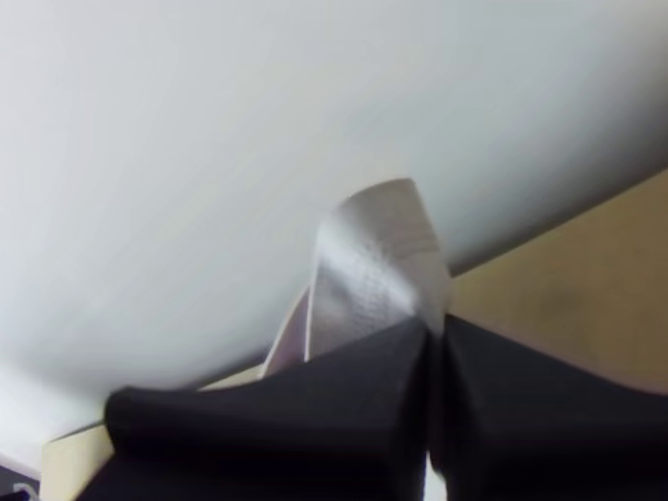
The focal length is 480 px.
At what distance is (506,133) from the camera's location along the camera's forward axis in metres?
0.22

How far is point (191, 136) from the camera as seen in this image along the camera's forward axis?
8.86 inches

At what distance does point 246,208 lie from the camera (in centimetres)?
26.3

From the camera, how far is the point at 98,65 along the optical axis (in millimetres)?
192

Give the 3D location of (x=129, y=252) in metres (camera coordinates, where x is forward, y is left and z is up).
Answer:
(0.293, 0.136, -0.004)

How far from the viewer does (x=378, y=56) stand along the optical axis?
19.1cm

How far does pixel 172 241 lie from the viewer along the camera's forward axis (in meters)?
0.28

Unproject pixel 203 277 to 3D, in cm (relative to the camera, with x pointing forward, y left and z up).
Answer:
(31.1, 8.8, -1.9)

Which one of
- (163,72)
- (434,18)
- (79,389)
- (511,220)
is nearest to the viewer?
(434,18)

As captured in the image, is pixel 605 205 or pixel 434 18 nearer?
pixel 434 18

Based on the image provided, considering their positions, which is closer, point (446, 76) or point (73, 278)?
point (446, 76)

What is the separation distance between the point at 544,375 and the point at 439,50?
0.17 meters

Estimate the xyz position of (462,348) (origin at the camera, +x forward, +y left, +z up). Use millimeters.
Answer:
(75, -21, -16)

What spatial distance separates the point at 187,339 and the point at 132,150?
189mm

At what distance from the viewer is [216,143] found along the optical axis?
22.9cm

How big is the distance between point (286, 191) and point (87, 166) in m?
0.12

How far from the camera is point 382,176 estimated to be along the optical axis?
0.803 ft

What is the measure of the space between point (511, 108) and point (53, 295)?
0.35 metres

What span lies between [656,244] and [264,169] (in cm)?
19.2

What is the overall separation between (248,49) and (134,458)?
0.593 ft

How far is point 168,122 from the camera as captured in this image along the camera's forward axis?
21.8cm

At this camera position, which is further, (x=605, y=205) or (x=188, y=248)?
(x=188, y=248)

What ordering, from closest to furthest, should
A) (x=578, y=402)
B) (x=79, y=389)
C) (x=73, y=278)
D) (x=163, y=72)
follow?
(x=578, y=402)
(x=163, y=72)
(x=73, y=278)
(x=79, y=389)
